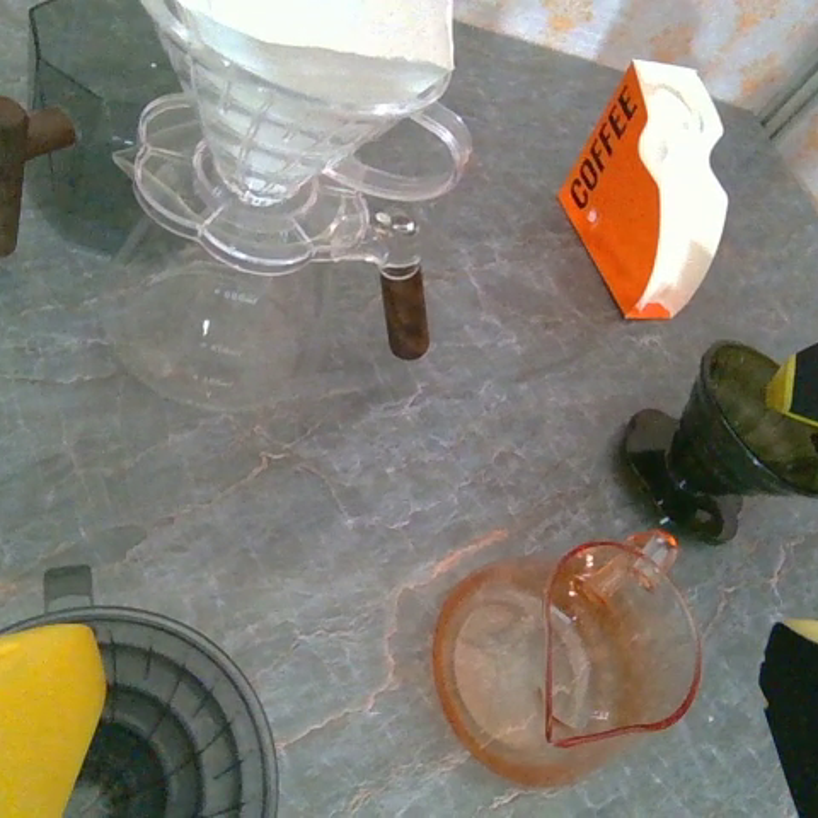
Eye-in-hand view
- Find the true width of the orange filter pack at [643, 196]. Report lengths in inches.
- Something like 4.8 in.
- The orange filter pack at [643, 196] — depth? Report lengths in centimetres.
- It's roughly 46.5 cm from the lens.
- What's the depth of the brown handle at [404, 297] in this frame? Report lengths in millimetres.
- Roughly 328 mm.
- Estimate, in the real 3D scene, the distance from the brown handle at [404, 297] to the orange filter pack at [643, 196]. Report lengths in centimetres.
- Straight line: 23.3 cm.
